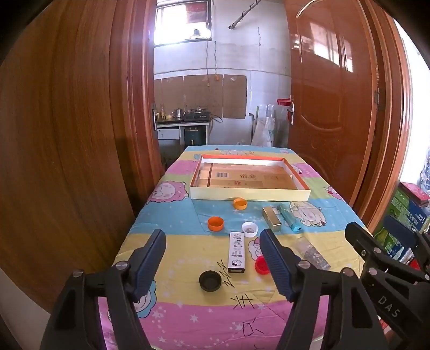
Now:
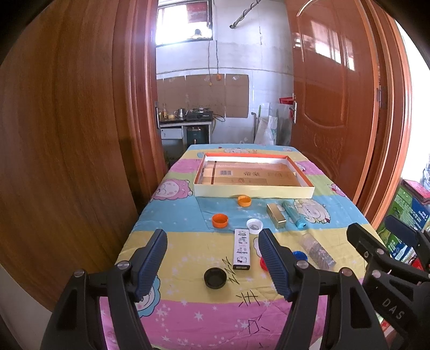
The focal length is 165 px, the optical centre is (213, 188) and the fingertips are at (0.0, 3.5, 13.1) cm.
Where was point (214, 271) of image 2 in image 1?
[209, 274]
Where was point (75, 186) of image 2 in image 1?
[72, 188]
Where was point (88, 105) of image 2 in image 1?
[86, 107]
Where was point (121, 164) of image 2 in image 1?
[118, 166]
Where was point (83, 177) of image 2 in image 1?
[80, 179]
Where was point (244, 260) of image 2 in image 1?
[239, 263]
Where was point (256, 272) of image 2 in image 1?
[251, 275]
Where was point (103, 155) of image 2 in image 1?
[100, 156]
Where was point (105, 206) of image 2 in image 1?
[102, 209]
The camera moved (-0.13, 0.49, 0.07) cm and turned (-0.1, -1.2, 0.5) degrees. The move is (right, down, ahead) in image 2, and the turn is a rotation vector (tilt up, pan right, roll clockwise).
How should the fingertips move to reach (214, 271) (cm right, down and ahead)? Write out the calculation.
Same point in image 1: (209, 274)
Lens distortion: too large to triangulate
Estimated depth: about 20.2 cm
Right of the camera: about 0.1 cm
Down from the camera: about 11.2 cm
Offset = (right, down, depth) - fingertips = (0.1, 11.2, 20.2) - (0.0, 3.5, 13.1) = (0.1, 7.7, 7.1) cm
Would closing now pinch that exact spot? no
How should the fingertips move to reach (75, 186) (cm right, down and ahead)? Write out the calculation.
Same point in image 1: (72, 188)
Lens distortion: too large to triangulate
Estimated depth: about 16.7 cm
Right of the camera: about -19.0 cm
Down from the camera: about -0.2 cm
Offset = (right, down, depth) - fingertips = (-19.0, -0.2, 16.7) - (0.0, 3.5, 13.1) = (-19.0, -3.7, 3.6) cm
Would closing now pinch that exact spot? no
